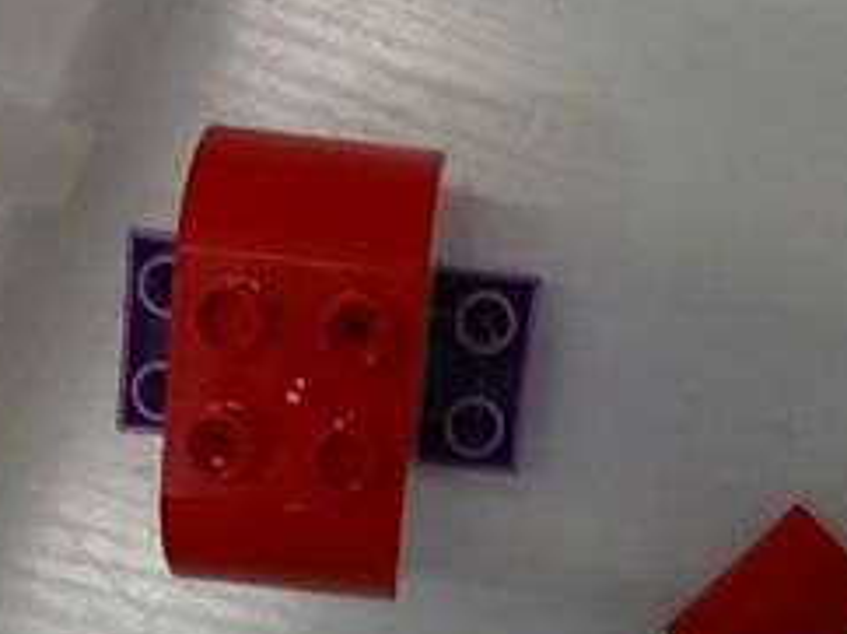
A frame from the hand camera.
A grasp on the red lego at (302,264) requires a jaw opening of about 3 cm.
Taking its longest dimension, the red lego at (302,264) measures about 6 cm.
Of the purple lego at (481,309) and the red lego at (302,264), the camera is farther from the purple lego.
